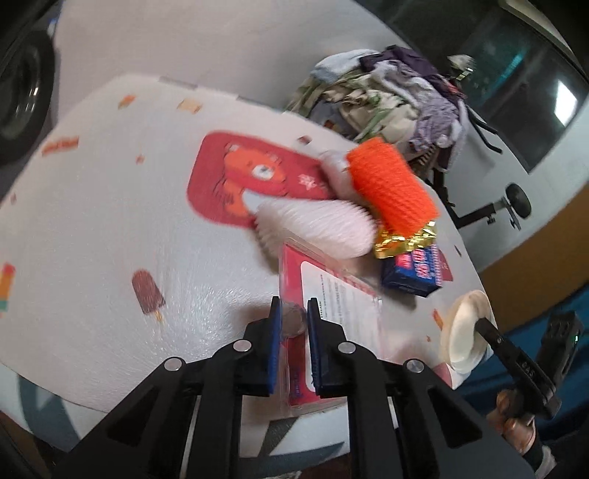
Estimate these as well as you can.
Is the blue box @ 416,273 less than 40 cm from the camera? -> Yes.
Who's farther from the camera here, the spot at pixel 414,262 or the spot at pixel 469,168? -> spot at pixel 469,168
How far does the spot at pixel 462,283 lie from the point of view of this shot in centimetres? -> 41.4
